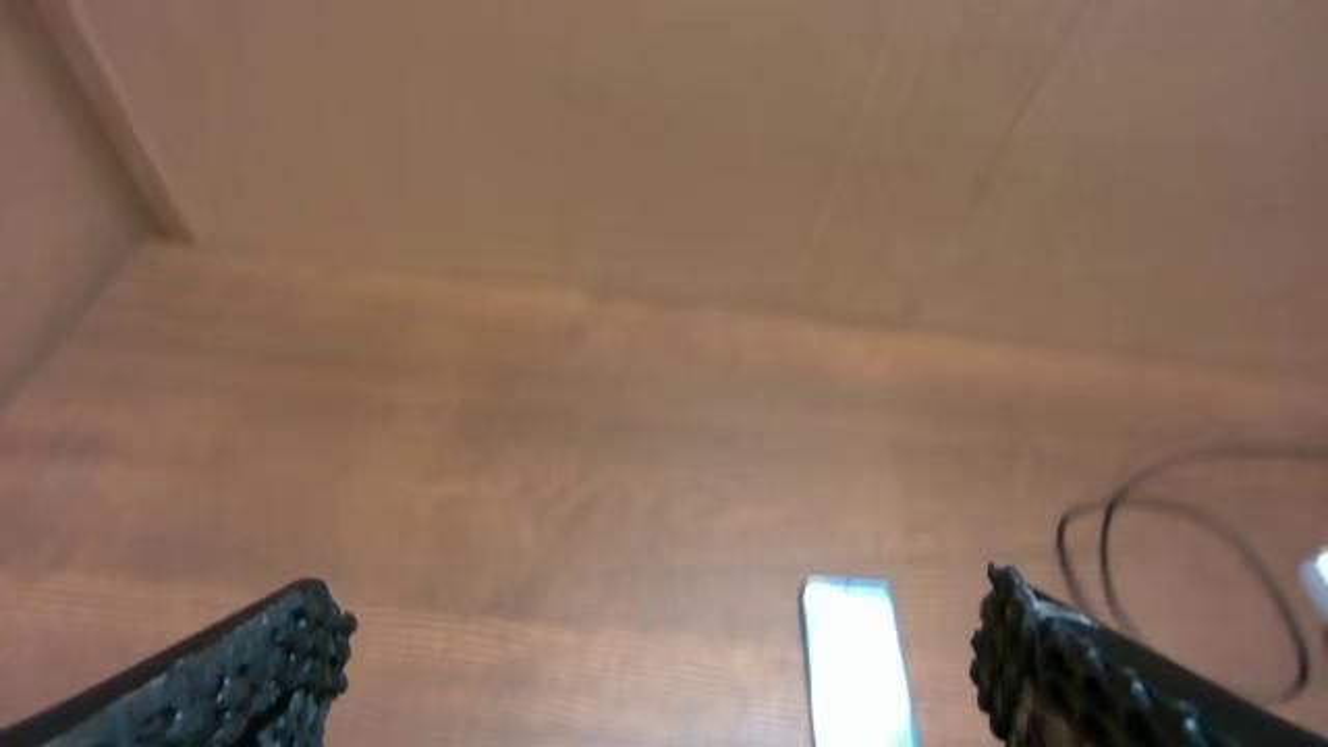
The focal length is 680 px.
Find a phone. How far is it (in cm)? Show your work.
Position in the image: (851, 629)
Endpoints: (809, 666), (904, 658)
Apparent span = sqrt((904 - 809)^2 + (666 - 658)^2) = 95 px
Actual span: about 7.9 cm
Distance = focal length * actual span / apparent span = 680 * 7.9 / 95 = 56.5 cm
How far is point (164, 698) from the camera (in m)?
0.065
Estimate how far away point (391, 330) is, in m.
0.697
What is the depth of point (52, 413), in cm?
59.8
